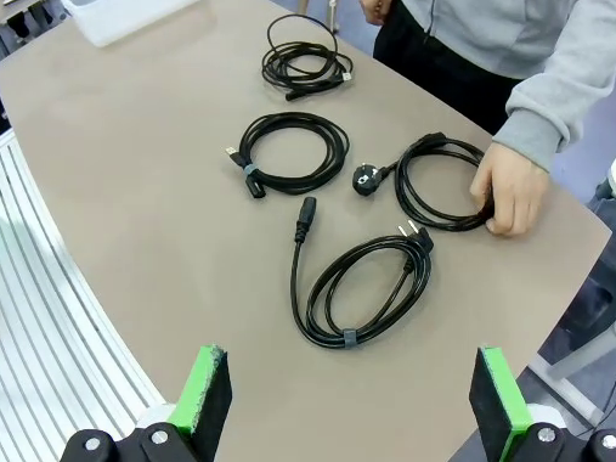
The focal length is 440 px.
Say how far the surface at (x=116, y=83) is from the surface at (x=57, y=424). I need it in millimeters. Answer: 597 millimeters.
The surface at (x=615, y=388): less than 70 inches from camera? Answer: Yes.
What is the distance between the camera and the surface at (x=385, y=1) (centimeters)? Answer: 85.1 centimeters.
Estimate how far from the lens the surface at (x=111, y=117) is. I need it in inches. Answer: 27.1 inches.
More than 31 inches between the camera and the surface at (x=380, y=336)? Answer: No.
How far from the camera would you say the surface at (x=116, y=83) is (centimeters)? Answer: 73.9 centimeters.
